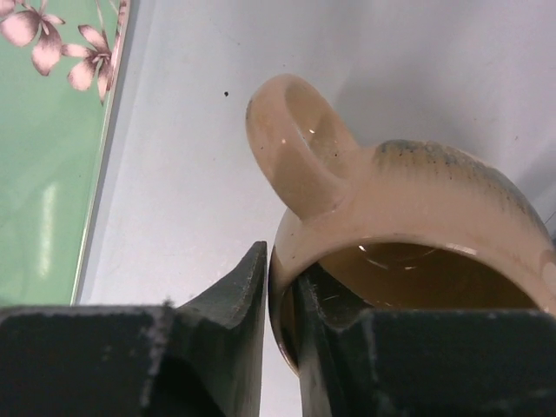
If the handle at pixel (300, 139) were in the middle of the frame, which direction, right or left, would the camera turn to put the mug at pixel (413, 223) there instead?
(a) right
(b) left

a

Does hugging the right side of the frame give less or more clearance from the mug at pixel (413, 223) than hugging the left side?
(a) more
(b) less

b

